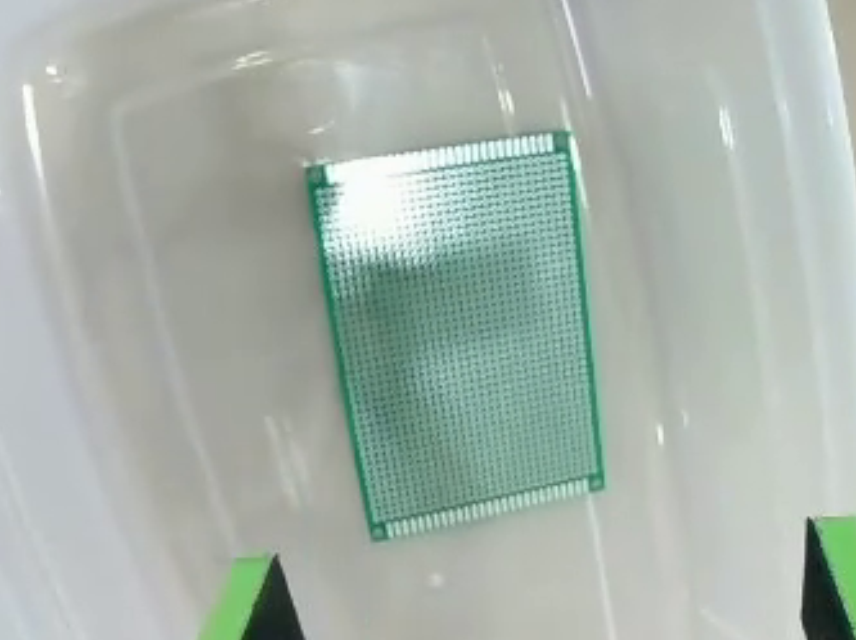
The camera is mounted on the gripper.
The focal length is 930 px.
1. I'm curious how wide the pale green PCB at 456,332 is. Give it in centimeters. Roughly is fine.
Roughly 8 cm.
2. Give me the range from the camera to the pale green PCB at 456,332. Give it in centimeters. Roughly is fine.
29 cm or so.
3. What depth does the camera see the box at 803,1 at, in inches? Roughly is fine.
I'd say 8 in.
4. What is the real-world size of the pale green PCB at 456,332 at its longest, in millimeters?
I'd say 122 mm.
